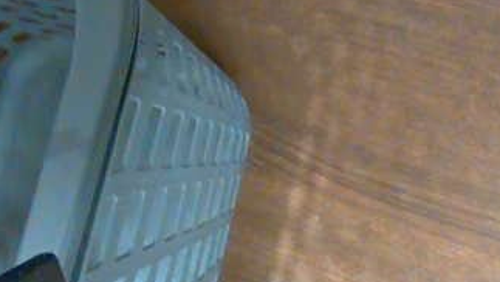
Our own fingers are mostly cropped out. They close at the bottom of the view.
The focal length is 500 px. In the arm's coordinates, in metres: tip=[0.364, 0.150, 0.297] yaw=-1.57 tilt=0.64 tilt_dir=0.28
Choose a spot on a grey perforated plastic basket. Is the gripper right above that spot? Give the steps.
Grey perforated plastic basket: pixel (0, 51)
Where the gripper would land: (395, 206)
Gap right in the image: about -0.329 m
Gap up in the image: about 0.125 m
Image right, in the arm's axes = (cos(yaw), sin(yaw)) = (cos(-1.57), sin(-1.57)) = (0.001, -1.000)
Image up, in the arm's axes = (-sin(yaw), cos(yaw)) = (1.000, 0.001)
Move = gap right * image right + gap up * image up = -0.329 * (0.001, -1.000) + 0.125 * (1.000, 0.001) = (0.125, 0.329) m
New position = tip + move = (0.364, 0.150) + (0.125, 0.329) = (0.489, 0.479) m
Distance to move = sqrt(0.125^2 + 0.329^2) = 0.352 m
Lined up (within 0.02 m)? 0.352 >= 0.02, so no
